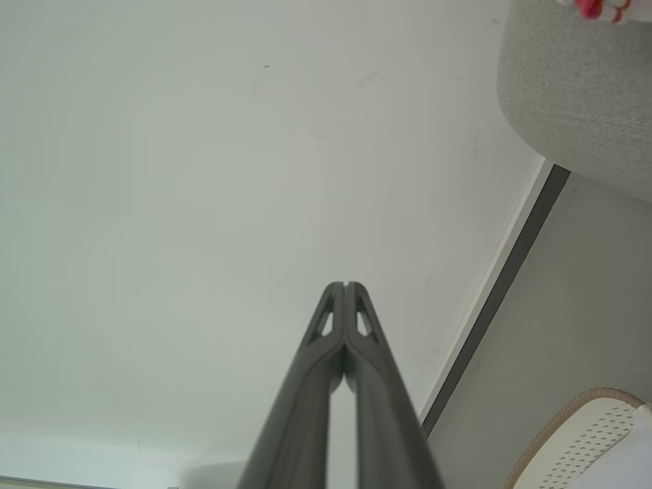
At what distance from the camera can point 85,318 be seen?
0.752 m

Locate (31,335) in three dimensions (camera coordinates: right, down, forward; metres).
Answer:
(-0.670, 0.206, 0.761)

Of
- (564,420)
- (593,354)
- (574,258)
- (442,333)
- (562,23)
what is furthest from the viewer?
(442,333)

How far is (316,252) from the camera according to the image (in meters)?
0.698

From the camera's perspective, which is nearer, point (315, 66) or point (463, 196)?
point (315, 66)

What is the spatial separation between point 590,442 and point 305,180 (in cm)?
60.2

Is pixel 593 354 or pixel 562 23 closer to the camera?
pixel 562 23

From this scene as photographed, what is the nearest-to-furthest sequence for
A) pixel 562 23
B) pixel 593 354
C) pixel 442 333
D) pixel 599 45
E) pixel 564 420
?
pixel 599 45, pixel 562 23, pixel 564 420, pixel 593 354, pixel 442 333

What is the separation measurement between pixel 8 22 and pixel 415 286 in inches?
32.73

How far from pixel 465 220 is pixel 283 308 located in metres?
0.440

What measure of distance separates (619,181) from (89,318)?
36.92 inches

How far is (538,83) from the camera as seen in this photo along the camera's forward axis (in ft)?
0.901

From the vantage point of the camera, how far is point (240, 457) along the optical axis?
38.65 inches

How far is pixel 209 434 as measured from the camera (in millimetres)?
943

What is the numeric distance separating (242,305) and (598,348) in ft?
2.256

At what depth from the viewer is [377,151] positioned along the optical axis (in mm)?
614

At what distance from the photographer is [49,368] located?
0.809 m

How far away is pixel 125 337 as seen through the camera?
0.781 meters

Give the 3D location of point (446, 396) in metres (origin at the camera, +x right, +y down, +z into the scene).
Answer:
(0.342, 0.433, 0.894)

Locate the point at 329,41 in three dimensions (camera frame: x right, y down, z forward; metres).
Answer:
(0.005, -0.317, 0.542)

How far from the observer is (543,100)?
274 millimetres

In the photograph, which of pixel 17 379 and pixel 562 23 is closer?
pixel 562 23

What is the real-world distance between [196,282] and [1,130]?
0.407 meters
